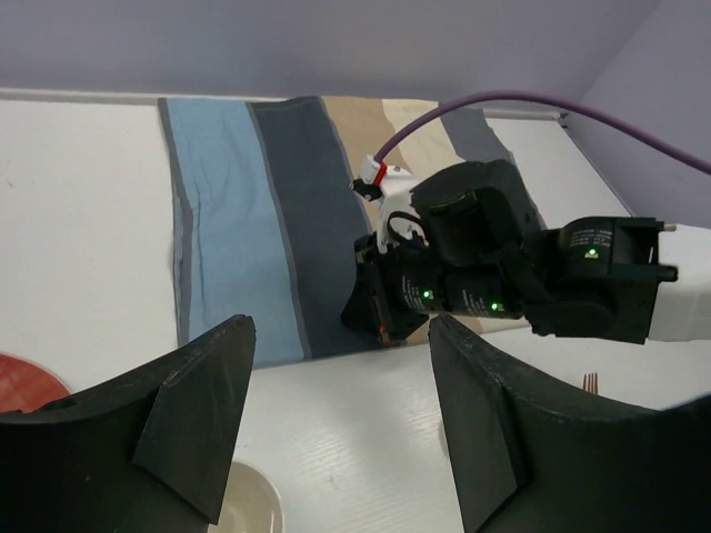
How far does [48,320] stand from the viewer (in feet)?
1.274

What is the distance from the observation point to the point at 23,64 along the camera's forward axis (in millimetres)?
518

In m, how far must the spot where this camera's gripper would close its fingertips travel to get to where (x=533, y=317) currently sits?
0.202

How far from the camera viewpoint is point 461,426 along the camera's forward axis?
10.8 cm

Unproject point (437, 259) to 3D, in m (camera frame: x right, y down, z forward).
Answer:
(0.063, -0.011, 0.350)

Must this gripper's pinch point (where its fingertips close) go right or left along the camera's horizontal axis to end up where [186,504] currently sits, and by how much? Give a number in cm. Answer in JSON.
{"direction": "left", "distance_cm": 3.1}

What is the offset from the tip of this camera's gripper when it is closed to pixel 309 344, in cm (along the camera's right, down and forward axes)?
(-4.4, 5.7, 29.5)

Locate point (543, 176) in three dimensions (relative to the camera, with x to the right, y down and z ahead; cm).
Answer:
(32.8, -17.2, 76.6)

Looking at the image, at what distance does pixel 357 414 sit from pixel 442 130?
1.705 feet

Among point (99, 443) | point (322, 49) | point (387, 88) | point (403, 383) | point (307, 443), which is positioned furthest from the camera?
point (387, 88)

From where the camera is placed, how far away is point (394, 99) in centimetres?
75.1

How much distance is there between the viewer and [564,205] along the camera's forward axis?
0.736 meters

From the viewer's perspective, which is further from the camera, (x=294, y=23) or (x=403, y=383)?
(x=294, y=23)

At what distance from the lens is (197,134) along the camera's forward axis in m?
0.568

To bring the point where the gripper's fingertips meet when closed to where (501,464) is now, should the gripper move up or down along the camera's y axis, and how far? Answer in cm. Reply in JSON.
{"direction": "down", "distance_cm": 1.8}

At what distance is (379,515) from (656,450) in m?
0.394

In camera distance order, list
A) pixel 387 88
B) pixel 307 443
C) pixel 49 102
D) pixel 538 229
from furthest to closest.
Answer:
pixel 387 88, pixel 49 102, pixel 307 443, pixel 538 229

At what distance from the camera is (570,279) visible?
11.11 inches

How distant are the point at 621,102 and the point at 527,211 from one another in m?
0.732

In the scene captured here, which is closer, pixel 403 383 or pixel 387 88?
pixel 403 383

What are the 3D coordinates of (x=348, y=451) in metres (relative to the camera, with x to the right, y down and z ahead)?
(-0.010, 0.167, 0.405)

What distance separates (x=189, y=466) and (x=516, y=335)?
0.508 m

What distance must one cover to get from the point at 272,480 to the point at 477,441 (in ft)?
1.078

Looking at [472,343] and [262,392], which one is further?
[262,392]

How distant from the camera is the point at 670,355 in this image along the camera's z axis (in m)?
0.609

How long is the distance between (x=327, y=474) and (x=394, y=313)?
6.18 inches

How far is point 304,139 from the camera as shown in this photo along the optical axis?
2.015ft
